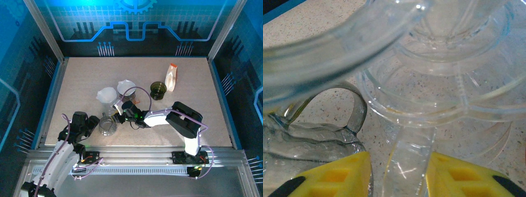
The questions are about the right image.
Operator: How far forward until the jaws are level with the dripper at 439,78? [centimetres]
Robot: 9.8
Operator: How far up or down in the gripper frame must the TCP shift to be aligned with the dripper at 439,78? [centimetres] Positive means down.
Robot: -1.7
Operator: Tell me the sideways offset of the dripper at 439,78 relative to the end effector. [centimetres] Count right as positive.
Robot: 4.6
